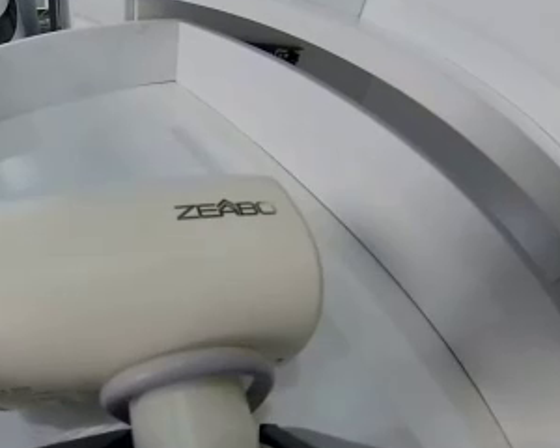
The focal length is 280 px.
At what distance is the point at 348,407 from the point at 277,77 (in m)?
0.257

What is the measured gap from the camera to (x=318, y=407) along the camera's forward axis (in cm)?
12.5

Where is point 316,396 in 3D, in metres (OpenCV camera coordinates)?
(0.023, 0.086, 0.129)

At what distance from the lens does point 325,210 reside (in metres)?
0.245

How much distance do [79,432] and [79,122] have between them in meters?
0.279

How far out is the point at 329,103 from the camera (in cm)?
22.6

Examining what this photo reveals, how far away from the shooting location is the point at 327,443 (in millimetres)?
68

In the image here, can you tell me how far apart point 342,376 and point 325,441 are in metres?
0.079

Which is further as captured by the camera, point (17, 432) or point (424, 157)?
point (424, 157)

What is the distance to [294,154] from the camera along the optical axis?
0.857 feet

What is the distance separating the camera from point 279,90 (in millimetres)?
255

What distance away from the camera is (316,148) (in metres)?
0.244

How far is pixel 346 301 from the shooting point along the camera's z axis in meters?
0.182

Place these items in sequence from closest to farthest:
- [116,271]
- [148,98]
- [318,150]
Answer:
1. [116,271]
2. [318,150]
3. [148,98]

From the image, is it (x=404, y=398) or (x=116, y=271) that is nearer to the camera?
(x=116, y=271)

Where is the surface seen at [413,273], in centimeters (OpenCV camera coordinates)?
(9.8, 3.2, 20.4)

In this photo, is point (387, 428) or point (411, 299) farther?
point (411, 299)

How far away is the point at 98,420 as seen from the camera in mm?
88

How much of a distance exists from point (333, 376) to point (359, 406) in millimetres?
22

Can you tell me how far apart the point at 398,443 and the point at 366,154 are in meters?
0.187

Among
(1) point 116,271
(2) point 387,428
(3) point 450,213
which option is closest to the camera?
(1) point 116,271

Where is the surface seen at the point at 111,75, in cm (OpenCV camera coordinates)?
(-18.5, -18.8, 29.0)

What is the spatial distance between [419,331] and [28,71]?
1.414 ft
